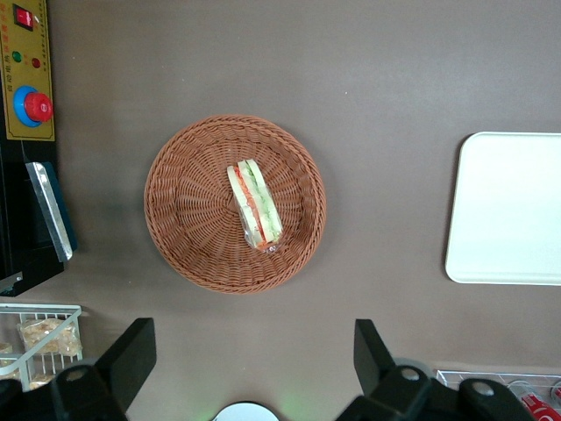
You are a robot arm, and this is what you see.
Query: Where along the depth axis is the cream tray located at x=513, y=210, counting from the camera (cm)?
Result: Close to 58.4 centimeters.
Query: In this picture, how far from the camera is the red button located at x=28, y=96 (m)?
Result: 0.490 meters.
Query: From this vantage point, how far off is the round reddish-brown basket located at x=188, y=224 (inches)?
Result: 23.5 inches, roughly.
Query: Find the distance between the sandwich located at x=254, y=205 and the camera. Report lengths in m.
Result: 0.502 meters, roughly.
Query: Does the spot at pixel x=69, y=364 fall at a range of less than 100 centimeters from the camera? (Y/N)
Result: Y
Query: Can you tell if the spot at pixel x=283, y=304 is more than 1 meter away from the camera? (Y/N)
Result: N
